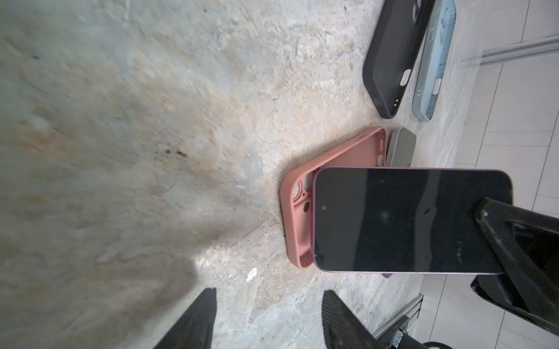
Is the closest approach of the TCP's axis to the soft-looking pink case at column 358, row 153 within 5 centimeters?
no

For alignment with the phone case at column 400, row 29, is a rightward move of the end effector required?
yes

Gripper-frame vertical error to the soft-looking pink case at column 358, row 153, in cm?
up 3.2

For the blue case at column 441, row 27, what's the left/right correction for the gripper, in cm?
right 24.6

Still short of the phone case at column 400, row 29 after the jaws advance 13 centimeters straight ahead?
yes

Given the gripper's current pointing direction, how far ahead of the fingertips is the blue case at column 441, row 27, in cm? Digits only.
27.6

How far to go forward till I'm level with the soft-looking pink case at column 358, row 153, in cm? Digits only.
11.2

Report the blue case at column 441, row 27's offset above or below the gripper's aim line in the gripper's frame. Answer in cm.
up 15.2

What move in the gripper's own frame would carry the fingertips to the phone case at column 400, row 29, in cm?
right 13.6 / up 13.2 / forward 18.0

